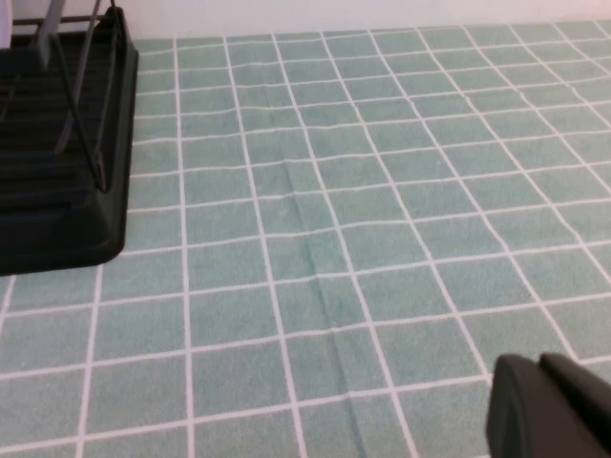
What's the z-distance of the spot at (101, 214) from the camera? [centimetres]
29.1 centimetres

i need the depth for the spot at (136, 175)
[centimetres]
35.6 centimetres

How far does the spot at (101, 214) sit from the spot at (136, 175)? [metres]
0.070 metres

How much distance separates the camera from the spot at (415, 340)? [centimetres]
26.9 centimetres

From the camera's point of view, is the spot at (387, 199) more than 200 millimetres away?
yes

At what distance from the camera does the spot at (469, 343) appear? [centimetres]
26.9 centimetres

